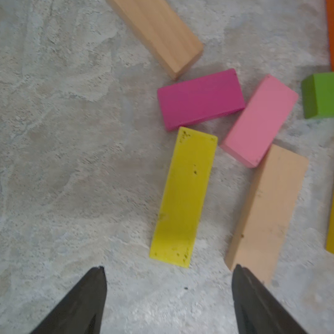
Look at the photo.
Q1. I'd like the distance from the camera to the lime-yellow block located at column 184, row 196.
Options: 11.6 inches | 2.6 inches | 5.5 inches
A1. 5.5 inches

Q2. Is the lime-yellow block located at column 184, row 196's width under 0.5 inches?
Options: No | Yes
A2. No

